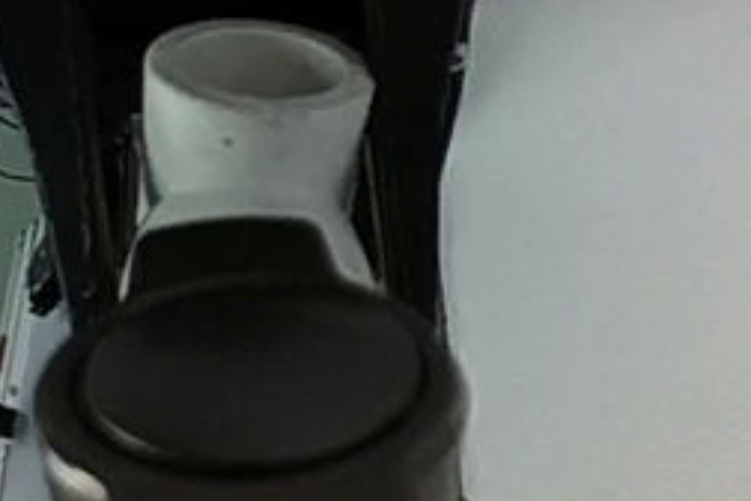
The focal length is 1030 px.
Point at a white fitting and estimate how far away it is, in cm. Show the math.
Location: (263, 168)
Opposite edges: (148, 149), (357, 152)
Size in the image = sqrt((357 - 148)^2 + (152 - 149)^2) = 209 px
Physical size: about 2.9 cm
Distance from the camera = focal length * physical size / size in the image = 1030 * 2.9 / 209 = 14.3 cm
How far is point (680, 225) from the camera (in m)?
0.448
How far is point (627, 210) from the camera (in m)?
0.478
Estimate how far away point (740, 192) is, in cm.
42.8
